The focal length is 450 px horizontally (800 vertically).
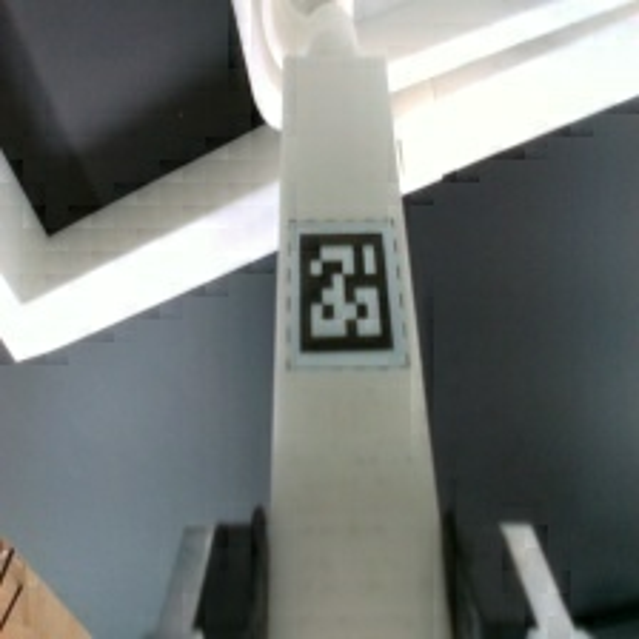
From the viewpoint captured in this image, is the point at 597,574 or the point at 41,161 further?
the point at 597,574

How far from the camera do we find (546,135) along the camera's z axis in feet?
0.708

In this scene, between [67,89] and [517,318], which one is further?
[517,318]

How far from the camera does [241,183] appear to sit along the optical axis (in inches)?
7.97

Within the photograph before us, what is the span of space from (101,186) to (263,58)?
11.0 cm

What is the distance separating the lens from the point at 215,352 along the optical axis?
278mm

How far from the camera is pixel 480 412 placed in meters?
0.299

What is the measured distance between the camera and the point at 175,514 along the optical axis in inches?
13.80

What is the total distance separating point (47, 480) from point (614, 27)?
377mm

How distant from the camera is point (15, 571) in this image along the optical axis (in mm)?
1866

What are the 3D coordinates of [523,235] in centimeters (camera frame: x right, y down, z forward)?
(10.6, -2.4, 24.0)

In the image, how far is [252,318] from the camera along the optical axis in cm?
26.6

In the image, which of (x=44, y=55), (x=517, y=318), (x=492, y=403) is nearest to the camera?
(x=44, y=55)

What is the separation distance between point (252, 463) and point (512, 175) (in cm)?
20.1

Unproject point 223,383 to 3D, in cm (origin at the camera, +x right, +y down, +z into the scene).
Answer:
(-6.4, 2.5, 28.9)

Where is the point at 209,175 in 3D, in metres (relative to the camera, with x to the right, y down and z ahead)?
(-0.054, -0.037, 0.214)

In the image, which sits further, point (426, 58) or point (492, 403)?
point (492, 403)

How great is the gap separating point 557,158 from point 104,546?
14.23 inches

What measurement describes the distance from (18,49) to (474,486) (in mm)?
313

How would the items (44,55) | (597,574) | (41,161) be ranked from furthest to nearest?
(597,574), (41,161), (44,55)

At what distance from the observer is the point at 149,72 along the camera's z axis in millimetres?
206

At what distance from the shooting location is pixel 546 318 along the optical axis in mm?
264

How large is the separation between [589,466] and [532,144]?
17.4 centimetres
